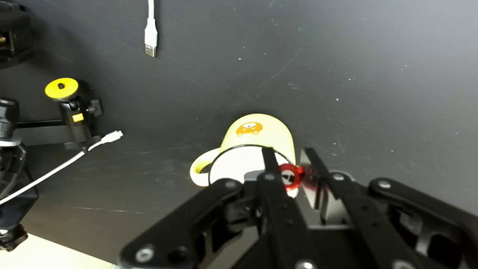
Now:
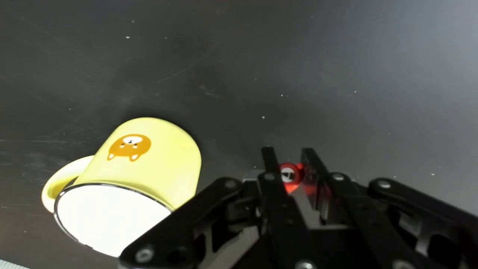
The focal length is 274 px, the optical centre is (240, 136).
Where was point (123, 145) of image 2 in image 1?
[245, 128]
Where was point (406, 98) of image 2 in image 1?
[449, 63]
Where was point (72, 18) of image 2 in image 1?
[205, 53]
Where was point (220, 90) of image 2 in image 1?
[303, 84]
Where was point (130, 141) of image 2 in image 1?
[248, 125]
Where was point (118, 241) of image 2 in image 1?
hidden
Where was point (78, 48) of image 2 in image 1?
[207, 72]
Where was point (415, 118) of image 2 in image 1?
[461, 78]
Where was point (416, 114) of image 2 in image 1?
[461, 75]
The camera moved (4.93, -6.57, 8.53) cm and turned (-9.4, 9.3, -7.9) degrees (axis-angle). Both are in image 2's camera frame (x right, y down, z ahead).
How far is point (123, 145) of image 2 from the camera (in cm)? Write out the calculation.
In image 1: (245, 128)
Lens distortion: small
Corrected for the turn = (245, 128) rotated by (9.4, -9.3, 7.9) degrees = (204, 80)
Disparity in x = 204 - 123 = 81 px
Pixels from centre = 204 - 240 = -36 px
Depth = (focal length * move right - pixels from centre * move ahead) / disparity = (274 * 4.93 - (-36) * 8.53) / 81 = (1350.82 - (-307.08)) / 81 = 1657.9 / 81 = 20.5 cm
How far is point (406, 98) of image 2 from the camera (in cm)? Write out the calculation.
In image 1: (449, 63)
Lens distortion: small
Corrected for the turn = (449, 63) rotated by (9.4, -9.3, 7.9) degrees = (404, 49)
Disparity in y = 49 - 98 = -49 px
Pixels from centre = 49 - 136 = -87 px
Depth = (focal length * move down - pixels from centre * move ahead) / disparity = (274 * (-6.57) - (-87) * 8.53) / (-49) = (-1800.18 - (-742.11)) / (-49) = -1058.07 / (-49) = 21.6 cm
